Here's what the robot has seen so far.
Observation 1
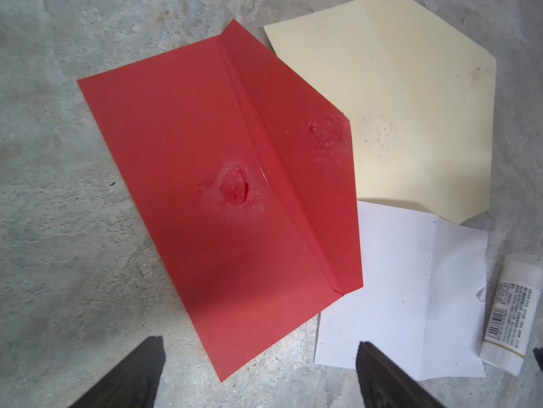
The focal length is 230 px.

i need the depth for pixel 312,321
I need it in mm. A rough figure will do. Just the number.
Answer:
178
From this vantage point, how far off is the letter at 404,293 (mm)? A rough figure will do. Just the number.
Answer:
193
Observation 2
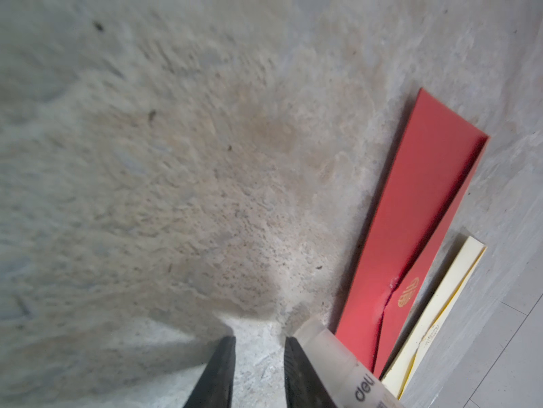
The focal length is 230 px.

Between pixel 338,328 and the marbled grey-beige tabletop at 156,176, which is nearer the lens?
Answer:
marbled grey-beige tabletop at 156,176
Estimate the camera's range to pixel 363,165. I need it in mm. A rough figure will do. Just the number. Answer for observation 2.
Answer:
102
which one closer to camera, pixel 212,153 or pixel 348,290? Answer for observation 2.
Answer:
pixel 212,153
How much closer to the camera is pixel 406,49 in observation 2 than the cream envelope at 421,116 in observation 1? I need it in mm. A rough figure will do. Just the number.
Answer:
135
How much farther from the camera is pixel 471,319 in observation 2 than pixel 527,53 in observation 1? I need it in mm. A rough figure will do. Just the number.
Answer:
135
